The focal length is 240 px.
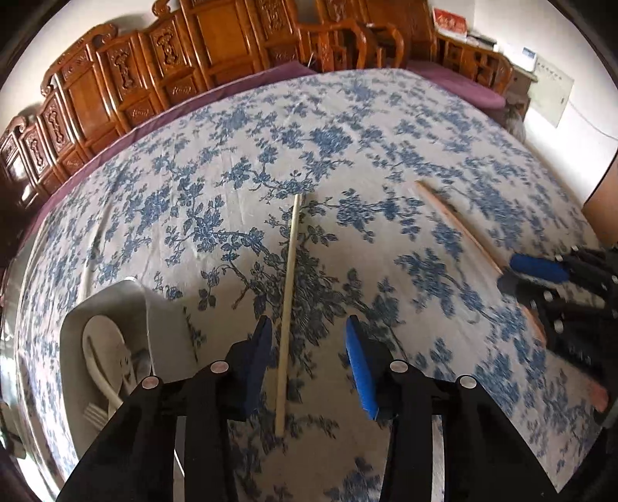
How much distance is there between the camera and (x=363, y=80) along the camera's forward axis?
37.7 cm

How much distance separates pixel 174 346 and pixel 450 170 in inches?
12.18

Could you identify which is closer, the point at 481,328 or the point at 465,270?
the point at 481,328

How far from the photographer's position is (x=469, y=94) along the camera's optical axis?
56.6 cm

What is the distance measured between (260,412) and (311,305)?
0.083 m

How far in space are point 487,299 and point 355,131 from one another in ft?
0.802

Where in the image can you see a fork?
[94,415]

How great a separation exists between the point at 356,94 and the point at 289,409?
44.9 cm

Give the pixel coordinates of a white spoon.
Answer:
(102, 347)

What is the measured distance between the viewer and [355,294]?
16.6 centimetres

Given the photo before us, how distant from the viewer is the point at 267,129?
11.38 inches

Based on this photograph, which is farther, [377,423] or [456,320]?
[456,320]

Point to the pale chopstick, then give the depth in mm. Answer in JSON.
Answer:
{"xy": [287, 301], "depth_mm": 165}

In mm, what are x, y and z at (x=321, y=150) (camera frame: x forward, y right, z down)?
(252, 15, -130)

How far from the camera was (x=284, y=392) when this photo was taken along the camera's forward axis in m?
0.137

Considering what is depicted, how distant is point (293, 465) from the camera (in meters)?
0.112

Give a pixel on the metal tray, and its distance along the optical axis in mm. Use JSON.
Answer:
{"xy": [166, 324], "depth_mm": 130}

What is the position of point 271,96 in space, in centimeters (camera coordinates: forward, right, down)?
(35.9, -6.9, -30.9)

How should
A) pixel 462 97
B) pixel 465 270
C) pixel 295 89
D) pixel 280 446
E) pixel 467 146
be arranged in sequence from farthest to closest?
pixel 462 97 → pixel 295 89 → pixel 467 146 → pixel 465 270 → pixel 280 446

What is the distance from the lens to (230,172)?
24.9 cm

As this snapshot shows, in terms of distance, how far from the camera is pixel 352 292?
6.58 inches

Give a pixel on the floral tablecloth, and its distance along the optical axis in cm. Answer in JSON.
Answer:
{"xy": [347, 126], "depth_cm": 27.4}
